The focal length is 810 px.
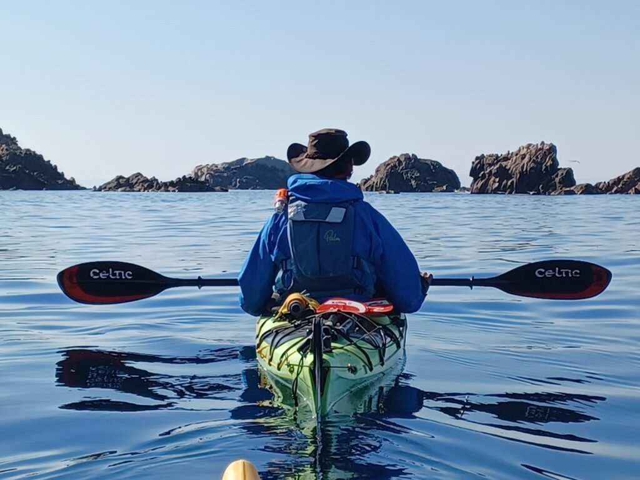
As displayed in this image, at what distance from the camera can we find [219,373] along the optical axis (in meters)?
7.18

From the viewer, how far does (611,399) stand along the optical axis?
6.42m

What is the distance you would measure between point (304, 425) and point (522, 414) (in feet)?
5.86

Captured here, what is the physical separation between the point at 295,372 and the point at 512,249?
13.3 m

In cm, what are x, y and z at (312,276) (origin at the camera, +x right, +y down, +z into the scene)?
(-6, 28, 629)

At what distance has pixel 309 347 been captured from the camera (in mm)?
5422

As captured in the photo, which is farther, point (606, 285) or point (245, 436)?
point (606, 285)

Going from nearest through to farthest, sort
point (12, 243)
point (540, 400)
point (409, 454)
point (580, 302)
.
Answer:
point (409, 454) < point (540, 400) < point (580, 302) < point (12, 243)

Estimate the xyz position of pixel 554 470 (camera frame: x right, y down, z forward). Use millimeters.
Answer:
(1356, 1330, 4703)

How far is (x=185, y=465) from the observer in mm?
4520

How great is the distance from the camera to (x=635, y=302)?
11.0 metres

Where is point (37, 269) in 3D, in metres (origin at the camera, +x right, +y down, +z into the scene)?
(-5.09, 0.53, 14.65)

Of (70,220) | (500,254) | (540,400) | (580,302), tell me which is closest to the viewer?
(540,400)

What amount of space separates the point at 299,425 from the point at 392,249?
178 centimetres

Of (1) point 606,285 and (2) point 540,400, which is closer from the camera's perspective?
(2) point 540,400

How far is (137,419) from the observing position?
5.71 m

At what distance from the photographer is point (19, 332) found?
913 centimetres

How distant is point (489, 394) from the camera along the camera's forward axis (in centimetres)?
649

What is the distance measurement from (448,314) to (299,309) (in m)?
5.00

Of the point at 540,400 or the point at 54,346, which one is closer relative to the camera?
the point at 540,400

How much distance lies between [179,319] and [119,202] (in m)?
44.9

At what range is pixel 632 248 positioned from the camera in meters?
18.0

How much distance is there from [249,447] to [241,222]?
24802 millimetres
